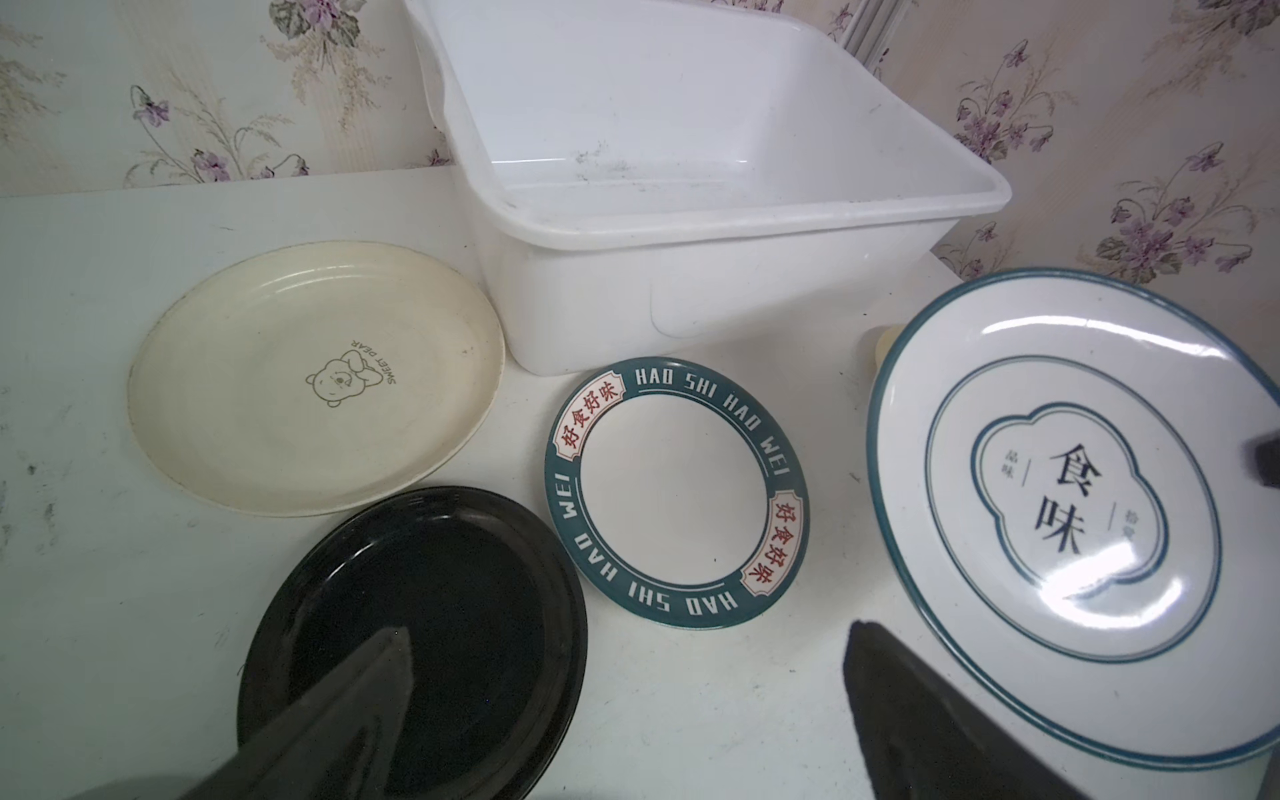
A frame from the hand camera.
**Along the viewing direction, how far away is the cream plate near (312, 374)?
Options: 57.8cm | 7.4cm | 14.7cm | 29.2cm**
29.2cm

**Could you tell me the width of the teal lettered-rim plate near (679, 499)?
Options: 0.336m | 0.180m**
0.180m

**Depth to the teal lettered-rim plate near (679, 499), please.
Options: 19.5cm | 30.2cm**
30.2cm

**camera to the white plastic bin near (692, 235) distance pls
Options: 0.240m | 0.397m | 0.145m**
0.240m

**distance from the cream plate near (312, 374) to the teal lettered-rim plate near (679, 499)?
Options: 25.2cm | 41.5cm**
25.2cm

